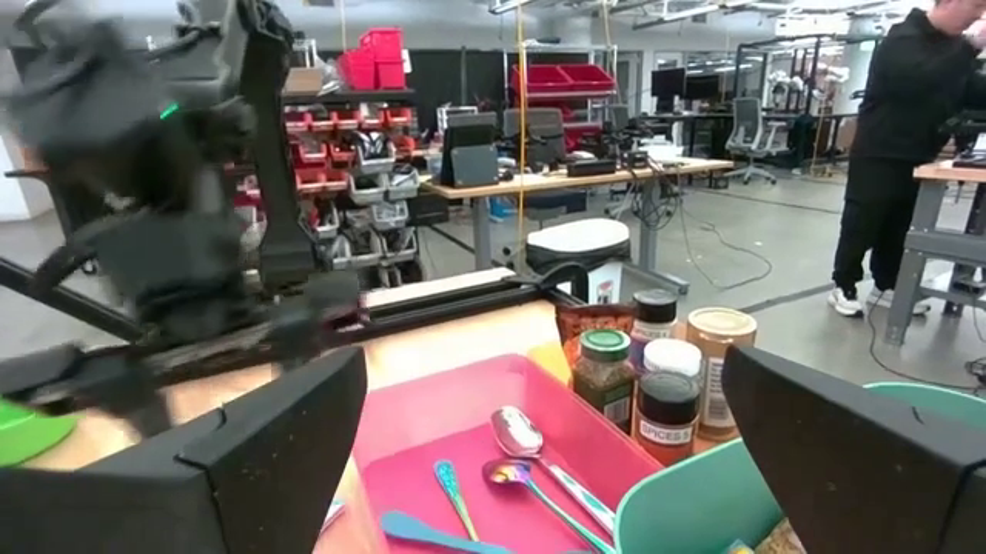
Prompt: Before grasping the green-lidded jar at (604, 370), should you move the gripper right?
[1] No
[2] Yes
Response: 2

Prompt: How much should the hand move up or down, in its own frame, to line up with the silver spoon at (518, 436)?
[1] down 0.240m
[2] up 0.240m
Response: 1

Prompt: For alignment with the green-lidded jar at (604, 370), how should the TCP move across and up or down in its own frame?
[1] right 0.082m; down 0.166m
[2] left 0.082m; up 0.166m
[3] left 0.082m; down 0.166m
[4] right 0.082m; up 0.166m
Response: 1

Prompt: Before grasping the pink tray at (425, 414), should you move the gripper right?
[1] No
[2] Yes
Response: 1

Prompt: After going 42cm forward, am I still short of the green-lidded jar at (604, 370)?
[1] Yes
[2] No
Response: 2

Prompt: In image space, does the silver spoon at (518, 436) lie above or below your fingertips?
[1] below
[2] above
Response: 1

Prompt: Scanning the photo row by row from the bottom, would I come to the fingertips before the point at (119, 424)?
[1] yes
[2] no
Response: 2

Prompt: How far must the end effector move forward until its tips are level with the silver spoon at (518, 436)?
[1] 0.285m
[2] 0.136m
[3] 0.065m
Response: 1

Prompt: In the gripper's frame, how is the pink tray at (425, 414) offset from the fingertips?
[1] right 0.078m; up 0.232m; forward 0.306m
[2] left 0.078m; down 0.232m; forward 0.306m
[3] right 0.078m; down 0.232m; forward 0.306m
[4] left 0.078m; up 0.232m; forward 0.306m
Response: 2

